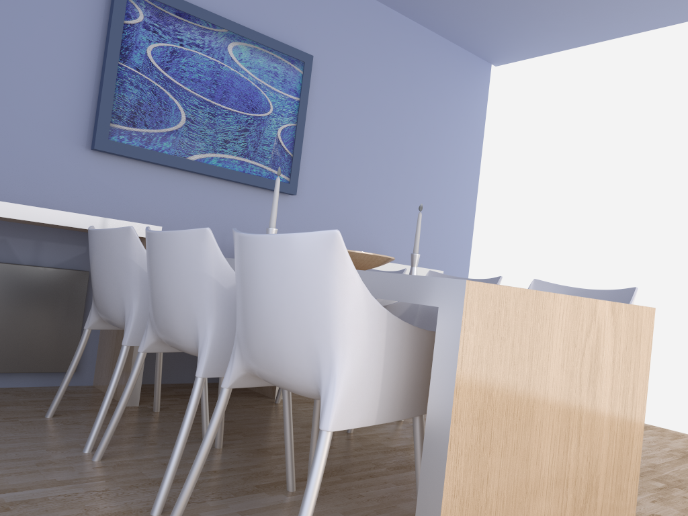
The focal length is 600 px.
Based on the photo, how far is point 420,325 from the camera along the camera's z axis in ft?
9.65

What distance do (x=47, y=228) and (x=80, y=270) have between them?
251 mm

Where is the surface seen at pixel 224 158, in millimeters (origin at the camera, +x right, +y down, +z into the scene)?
(-687, -575, 3432)

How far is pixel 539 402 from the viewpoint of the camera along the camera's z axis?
1.51m

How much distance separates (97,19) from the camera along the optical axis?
118 inches

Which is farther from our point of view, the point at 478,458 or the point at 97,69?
the point at 97,69

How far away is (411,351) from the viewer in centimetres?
142

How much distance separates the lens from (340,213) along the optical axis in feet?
13.5

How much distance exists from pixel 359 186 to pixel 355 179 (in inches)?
2.5

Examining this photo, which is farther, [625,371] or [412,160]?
[412,160]

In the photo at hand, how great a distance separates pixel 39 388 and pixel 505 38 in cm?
397

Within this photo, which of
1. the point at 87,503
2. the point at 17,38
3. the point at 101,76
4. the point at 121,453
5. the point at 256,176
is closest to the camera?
the point at 87,503

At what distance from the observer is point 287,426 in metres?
1.90

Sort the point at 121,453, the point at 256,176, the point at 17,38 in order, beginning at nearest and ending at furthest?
the point at 121,453, the point at 17,38, the point at 256,176

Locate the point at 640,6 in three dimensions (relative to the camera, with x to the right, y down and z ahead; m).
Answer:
(1.94, -1.64, 3.89)

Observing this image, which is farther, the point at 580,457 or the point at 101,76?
the point at 101,76

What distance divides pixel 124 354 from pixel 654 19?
3.98 m

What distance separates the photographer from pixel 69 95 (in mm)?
2938

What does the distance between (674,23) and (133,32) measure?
3.50 m

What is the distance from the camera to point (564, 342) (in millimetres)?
1577

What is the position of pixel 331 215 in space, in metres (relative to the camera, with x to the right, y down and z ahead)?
(-0.08, -0.29, 4.06)

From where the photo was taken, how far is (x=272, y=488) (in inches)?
75.0

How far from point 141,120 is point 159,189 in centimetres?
38
